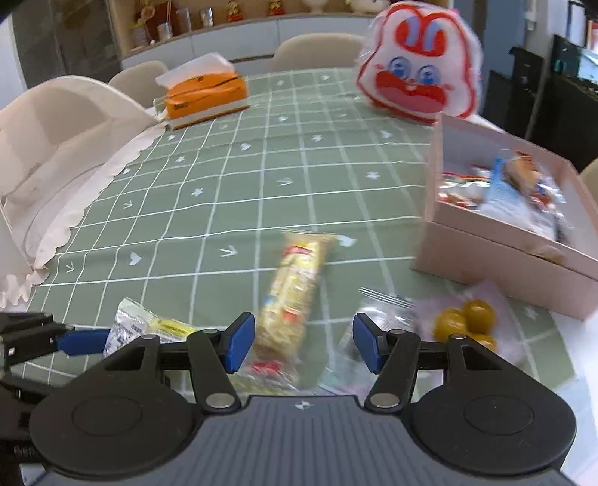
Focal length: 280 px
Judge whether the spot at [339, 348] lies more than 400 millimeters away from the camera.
no
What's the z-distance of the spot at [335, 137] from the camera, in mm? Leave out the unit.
363
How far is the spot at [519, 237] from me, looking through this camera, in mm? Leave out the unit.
146
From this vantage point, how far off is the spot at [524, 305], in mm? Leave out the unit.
174
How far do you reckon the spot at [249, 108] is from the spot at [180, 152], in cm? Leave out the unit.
17.5
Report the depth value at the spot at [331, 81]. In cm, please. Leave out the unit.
51.8
